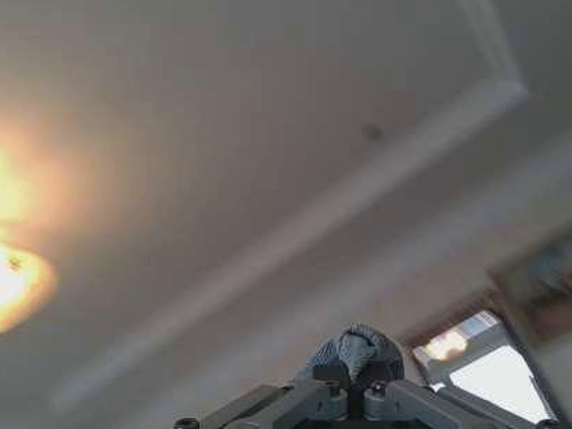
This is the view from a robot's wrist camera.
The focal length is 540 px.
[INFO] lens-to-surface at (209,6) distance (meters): 1.8
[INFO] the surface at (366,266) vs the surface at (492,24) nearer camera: surface at (492,24)
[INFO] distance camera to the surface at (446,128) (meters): 2.9
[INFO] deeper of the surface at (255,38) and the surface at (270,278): surface at (270,278)
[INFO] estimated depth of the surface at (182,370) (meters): 4.3
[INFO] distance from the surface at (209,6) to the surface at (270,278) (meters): 2.0
